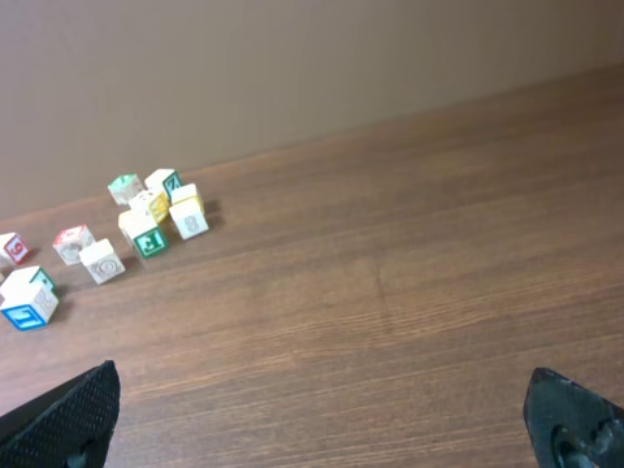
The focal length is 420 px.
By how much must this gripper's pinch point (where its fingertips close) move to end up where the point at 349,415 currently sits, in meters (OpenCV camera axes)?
(0.021, 0.078, 0.166)

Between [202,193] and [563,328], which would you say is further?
[202,193]

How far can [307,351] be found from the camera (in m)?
0.308

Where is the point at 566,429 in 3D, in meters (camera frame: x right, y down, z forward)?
(0.048, 0.037, 0.078)

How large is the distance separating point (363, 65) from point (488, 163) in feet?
0.731

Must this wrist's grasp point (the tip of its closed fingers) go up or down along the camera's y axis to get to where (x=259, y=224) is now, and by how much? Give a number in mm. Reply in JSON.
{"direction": "up", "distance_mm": 45}

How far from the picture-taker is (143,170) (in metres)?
0.618

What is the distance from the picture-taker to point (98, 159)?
0.600 m

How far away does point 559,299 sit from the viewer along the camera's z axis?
293 millimetres

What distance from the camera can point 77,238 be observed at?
0.468 m

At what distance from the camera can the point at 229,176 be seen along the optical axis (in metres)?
0.575

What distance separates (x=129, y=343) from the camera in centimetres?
35.8

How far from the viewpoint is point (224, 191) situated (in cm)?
54.2

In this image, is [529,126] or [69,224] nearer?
[529,126]

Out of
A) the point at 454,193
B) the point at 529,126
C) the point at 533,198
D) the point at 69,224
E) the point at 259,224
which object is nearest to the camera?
the point at 533,198

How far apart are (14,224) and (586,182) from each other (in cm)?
71.8

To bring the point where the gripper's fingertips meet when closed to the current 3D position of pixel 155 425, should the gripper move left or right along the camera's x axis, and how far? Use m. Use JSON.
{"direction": "left", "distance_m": 0.108}

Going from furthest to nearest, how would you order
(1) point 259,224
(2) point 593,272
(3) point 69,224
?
(3) point 69,224, (1) point 259,224, (2) point 593,272

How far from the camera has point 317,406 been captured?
27.1cm

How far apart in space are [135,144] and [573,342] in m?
0.565

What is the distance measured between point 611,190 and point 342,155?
0.298 m

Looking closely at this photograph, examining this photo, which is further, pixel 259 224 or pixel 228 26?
pixel 228 26

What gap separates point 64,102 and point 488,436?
60.0 centimetres

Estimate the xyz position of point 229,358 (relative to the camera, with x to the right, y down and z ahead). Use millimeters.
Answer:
(-62, 94, 321)

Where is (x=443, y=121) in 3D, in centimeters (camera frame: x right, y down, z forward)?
(18.0, -15.3, 56.8)

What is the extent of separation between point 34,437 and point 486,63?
2.130ft

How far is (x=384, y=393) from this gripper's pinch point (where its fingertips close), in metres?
0.190
